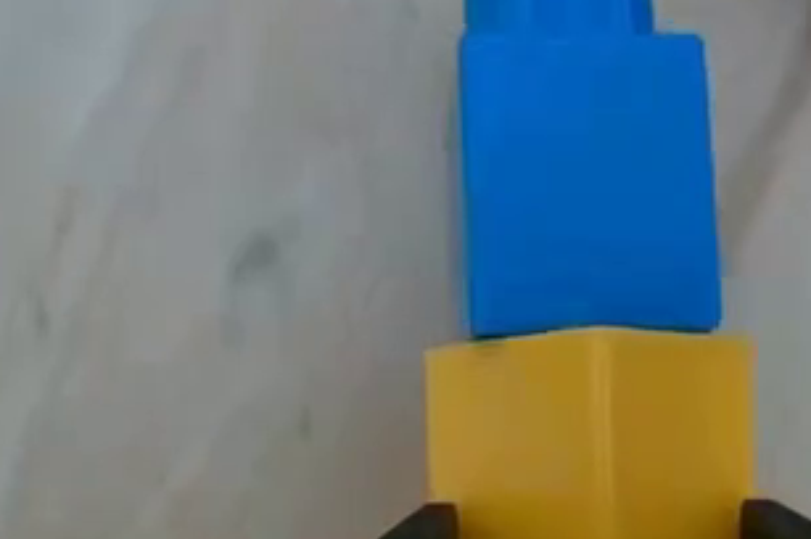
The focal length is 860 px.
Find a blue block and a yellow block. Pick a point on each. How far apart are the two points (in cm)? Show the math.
Blue block: pixel (587, 149), depth ≈ 10.5 cm
Yellow block: pixel (590, 519), depth ≈ 9.8 cm
Difference across the image ≈ 4.4 cm
Depth difference = 10.5 - 9.8 = 0.7 cm
Distance = √(difference across the image² + depth difference²) = √(4.4² + 0.7²) = 4.5 cm
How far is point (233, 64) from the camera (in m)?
0.119
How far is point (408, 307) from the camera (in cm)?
12.3
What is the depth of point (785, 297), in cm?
12.7
